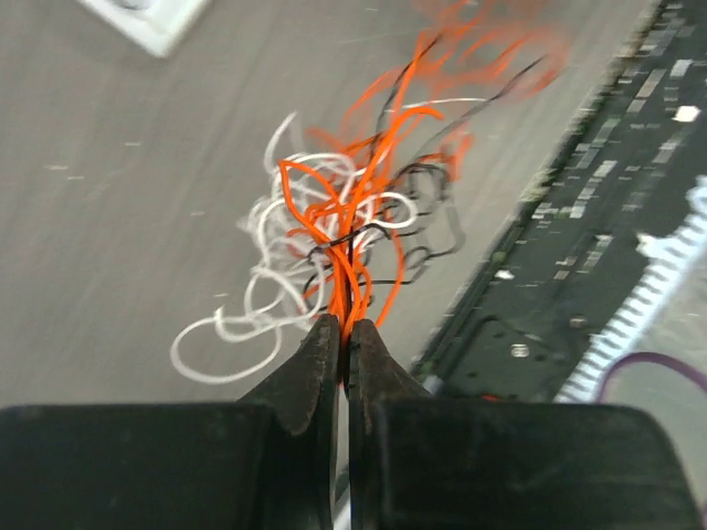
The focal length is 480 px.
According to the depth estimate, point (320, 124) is 367 mm from the camera.
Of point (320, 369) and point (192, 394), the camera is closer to point (320, 369).
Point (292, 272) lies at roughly 391 mm from the camera.
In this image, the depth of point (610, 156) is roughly 366 mm.
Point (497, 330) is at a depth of 393 mm.
